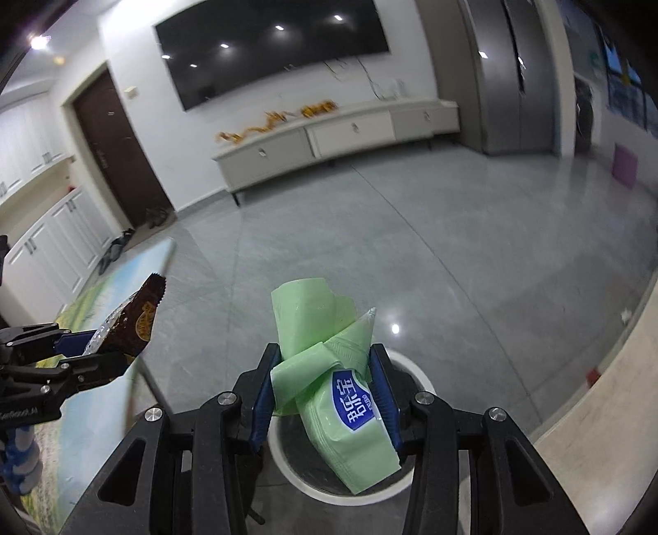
If I'm looking through this camera, how far away is the surface at 241,227?
=> 1.42 m
Could you estimate how far the surface at 202,164 is from the camera?
=> 1.67 m
Measure how far the surface at 211,192 and the surface at 202,164 are from each other.
=> 0.26 m
Give me the direct distance from the surface at 304,198 to the surface at 181,237.
=> 0.94 m
Give me the range from the camera to the surface at 246,247.
=> 1.24 m
How far off is the surface at 507,282 from whoever took this picture?
=> 0.70 m
How far away from the viewer does the surface at 181,237 sit?
=> 1.62 m
